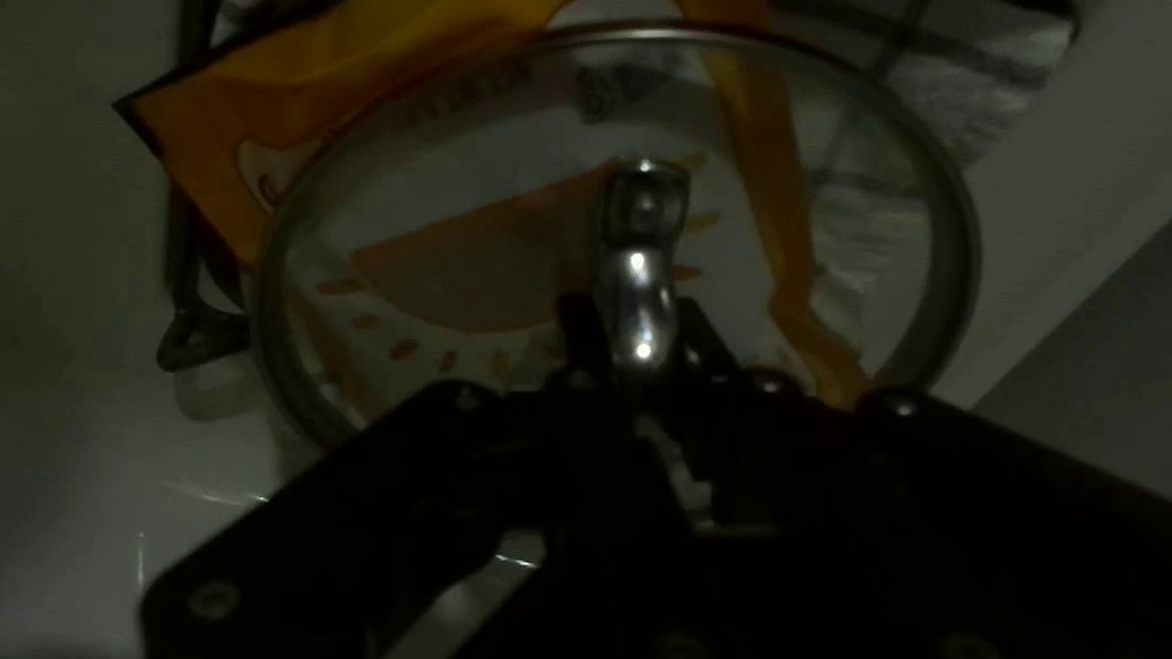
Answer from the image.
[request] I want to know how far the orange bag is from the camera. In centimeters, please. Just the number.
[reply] 15.1
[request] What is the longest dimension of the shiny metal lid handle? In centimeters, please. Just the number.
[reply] 4.7
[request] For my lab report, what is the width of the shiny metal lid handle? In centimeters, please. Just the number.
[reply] 1.5
